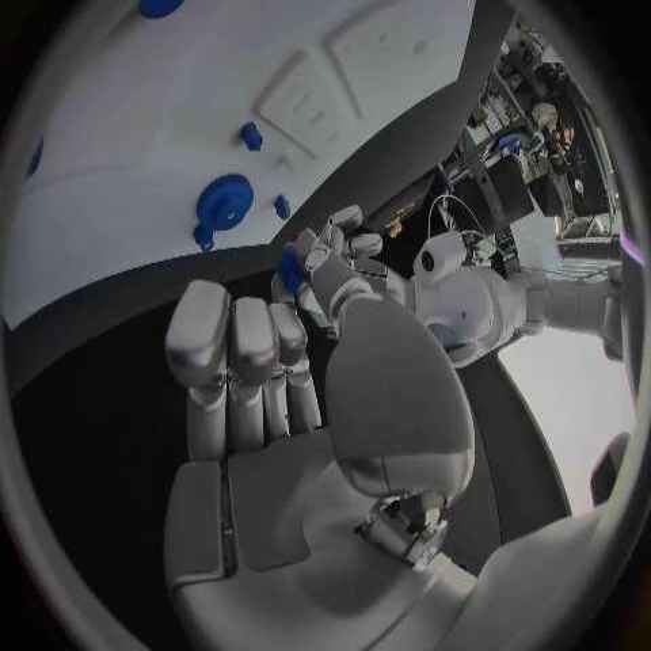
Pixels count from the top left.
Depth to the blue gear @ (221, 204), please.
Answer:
14.7 cm
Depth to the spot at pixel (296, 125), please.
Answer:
12.5 cm
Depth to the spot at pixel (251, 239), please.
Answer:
27.6 cm
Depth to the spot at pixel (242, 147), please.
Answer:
12.0 cm
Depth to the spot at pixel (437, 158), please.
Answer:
39.3 cm
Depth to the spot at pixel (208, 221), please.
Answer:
15.5 cm
